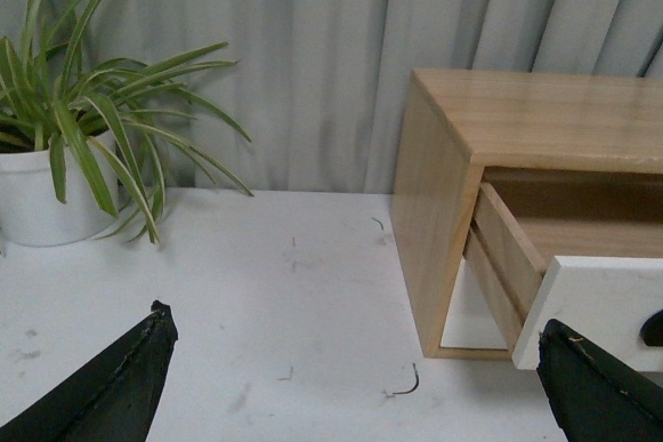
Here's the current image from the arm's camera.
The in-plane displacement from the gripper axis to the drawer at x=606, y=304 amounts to 5.9in right and 3.6in down.
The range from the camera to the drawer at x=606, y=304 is 9.5in.
